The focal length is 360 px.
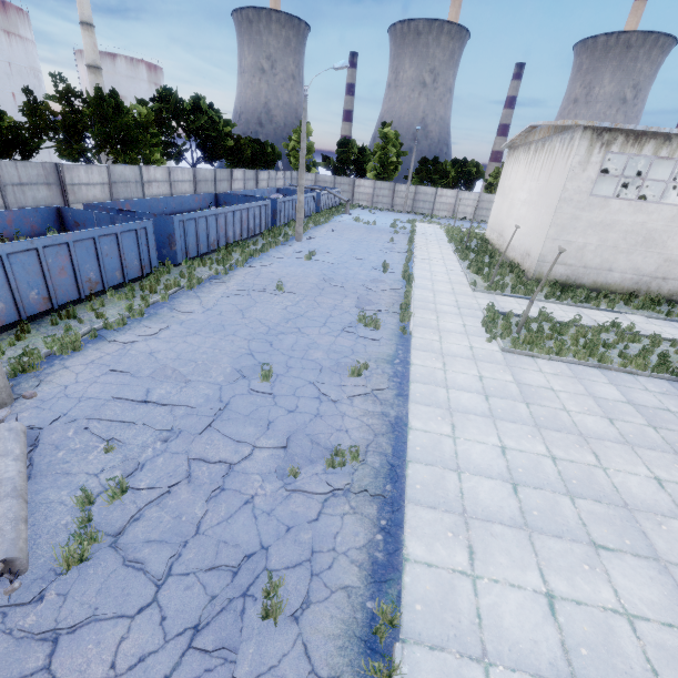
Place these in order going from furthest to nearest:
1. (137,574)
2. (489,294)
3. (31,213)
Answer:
(489,294), (31,213), (137,574)

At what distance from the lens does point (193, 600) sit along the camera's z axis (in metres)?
4.34

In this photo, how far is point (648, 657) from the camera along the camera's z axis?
426 centimetres

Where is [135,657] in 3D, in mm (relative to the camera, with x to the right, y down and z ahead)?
(-2196, 3445, 3805)

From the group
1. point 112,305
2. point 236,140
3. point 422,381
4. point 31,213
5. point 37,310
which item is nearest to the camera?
point 422,381

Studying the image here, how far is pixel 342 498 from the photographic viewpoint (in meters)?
5.91

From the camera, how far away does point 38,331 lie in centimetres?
998

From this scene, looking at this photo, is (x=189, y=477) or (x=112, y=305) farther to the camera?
(x=112, y=305)

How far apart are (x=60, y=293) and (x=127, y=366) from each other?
4.57 meters

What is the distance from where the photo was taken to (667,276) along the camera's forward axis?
19413mm

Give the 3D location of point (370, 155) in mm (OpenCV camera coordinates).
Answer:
(4639, -27236, 53174)

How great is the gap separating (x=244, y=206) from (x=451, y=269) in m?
13.3

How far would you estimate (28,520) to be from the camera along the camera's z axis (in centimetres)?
501

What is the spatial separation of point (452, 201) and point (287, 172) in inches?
904

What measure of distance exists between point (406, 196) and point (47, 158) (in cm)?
4704

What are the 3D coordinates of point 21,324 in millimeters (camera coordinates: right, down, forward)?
(-8620, -393, 9698)

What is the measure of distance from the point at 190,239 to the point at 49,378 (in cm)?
1072

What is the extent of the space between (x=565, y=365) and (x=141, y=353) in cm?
1262

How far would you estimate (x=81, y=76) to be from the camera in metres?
58.6

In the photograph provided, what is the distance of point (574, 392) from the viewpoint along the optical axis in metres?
9.88

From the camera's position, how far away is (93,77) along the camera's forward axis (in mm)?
51737

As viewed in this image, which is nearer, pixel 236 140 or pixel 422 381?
pixel 422 381

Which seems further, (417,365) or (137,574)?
(417,365)
